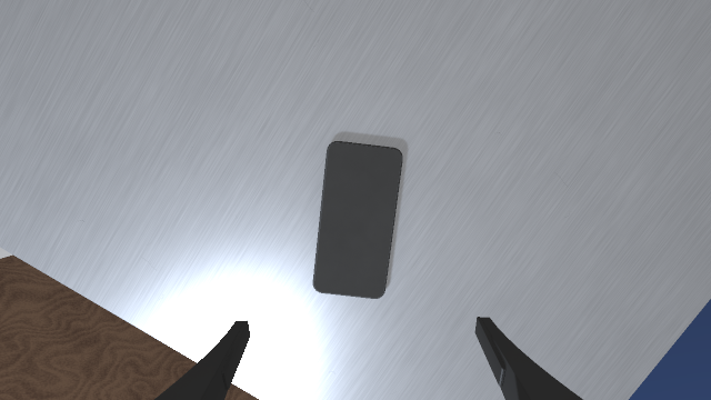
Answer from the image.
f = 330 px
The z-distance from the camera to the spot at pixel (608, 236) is 34.1 cm.
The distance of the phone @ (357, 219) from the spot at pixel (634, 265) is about 29.1 cm.
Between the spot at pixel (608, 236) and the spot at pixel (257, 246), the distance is 35.8 cm.
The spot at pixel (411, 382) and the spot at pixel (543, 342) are 14.7 cm apart.
